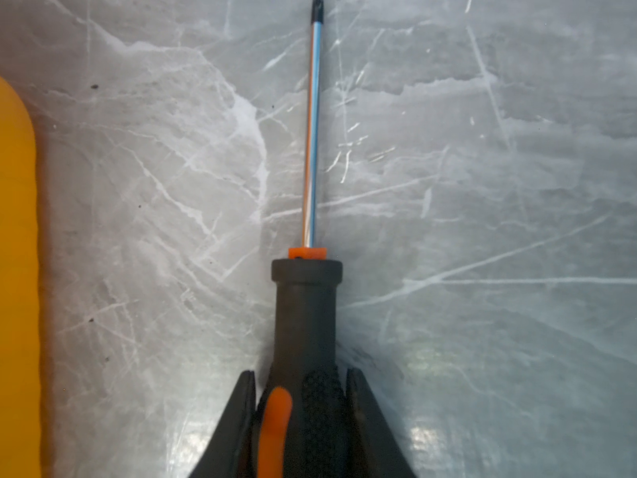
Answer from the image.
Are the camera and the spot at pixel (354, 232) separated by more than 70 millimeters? yep
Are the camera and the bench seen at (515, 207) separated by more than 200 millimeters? nope
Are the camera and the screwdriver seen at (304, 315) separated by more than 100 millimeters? nope
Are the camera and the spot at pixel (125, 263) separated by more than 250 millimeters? nope
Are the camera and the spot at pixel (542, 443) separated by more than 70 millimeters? yep
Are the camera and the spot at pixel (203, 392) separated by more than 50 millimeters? yep
